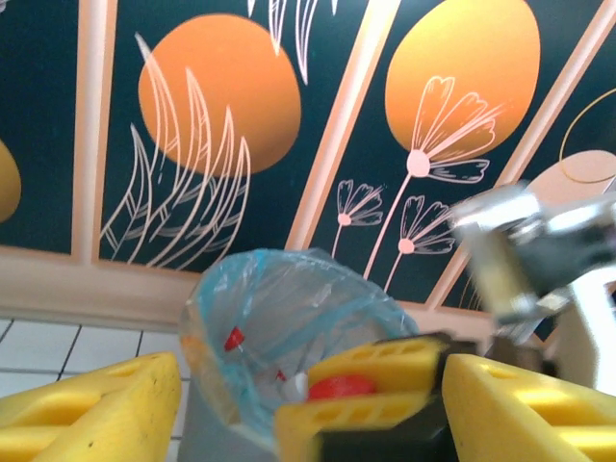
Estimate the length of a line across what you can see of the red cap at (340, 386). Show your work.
True span: about 3.0 cm
Opposite edges: (309, 390), (375, 382)
Span in the image = sqrt((375 - 309)^2 + (390 - 382)^2) = 66 px
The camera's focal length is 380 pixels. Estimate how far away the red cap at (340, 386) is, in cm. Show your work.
Distance = focal length * true span / span in the image = 380 * 3.0 / 66 = 17.3 cm
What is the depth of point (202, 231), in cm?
65.1
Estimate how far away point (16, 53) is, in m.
0.47
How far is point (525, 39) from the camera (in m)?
0.58
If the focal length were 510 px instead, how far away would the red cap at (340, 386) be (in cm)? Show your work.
Distance = focal length * true span / span in the image = 510 * 3.0 / 66 = 23.2 cm
